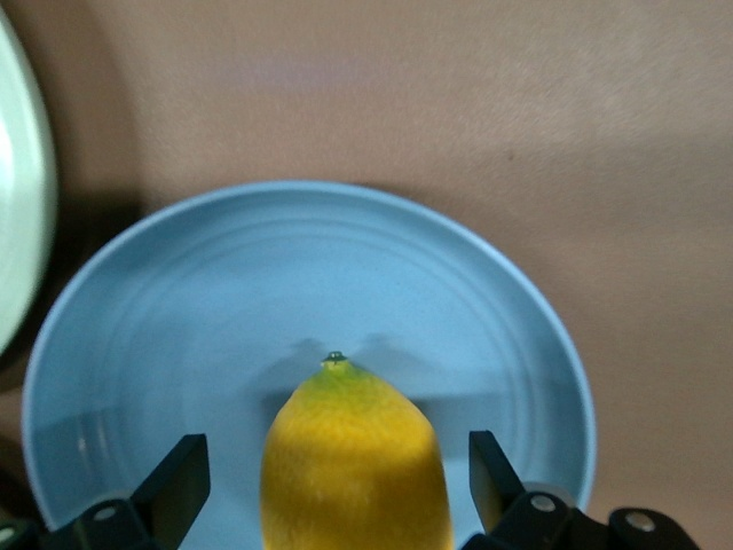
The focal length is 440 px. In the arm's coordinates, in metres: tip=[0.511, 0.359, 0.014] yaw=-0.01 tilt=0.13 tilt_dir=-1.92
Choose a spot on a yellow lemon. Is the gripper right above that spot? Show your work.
Yellow lemon: pixel (353, 460)
Spot straight below the gripper: (340, 438)
Offset right in the image ≈ 0.008 m
Offset up in the image ≈ 0.018 m (as if seen from straight overhead; perspective puts the point's pixel below the landing spot)
Image right, in the arm's axes = (cos(yaw), sin(yaw)) = (cos(-0.01), sin(-0.01)) = (1.000, -0.010)
Image up, in the arm's axes = (-sin(yaw), cos(yaw)) = (0.010, 1.000)
Move = offset right × image right + offset up × image up = 0.008 × (1.000, -0.010) + 0.018 × (0.010, 1.000) = (0.008, 0.018) m
Goal = tip + move = (0.511, 0.359) + (0.008, 0.018) = (0.519, 0.377) m
Length of the move = √(0.008² + 0.018²) = 0.01970 m
Lined up (within 0.02 m)? 0.01970 < 0.02, so yes
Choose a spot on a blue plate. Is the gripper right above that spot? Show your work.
Blue plate: pixel (230, 298)
Spot straight below the gripper: (340, 438)
Offset right in the image ≈ -0.039 m
Offset up in the image ≈ 0.053 m
Image right, in the arm's axes = (cos(yaw), sin(yaw)) = (cos(-0.01), sin(-0.01)) = (1.000, -0.010)
Image up, in the arm's axes = (-sin(yaw), cos(yaw)) = (0.010, 1.000)
Move = offset right × image right + offset up × image up = -0.039 × (1.000, -0.010) + 0.053 × (0.010, 1.000) = (-0.038, 0.053) m
Goal = tip + move = (0.511, 0.359) + (-0.038, 0.053) = (0.473, 0.412) m
Length of the move = √((-0.038)² + 0.053²) = 0.065 m
Lined up (within 0.02 m)? 0.065 ≥ 0.02, so no
